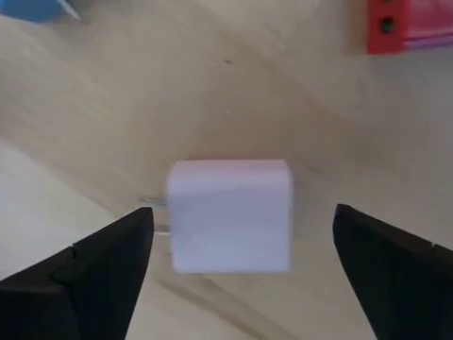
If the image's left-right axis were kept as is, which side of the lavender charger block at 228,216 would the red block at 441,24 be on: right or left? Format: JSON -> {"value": "right"}
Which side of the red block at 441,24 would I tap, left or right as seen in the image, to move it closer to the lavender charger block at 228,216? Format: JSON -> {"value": "right"}
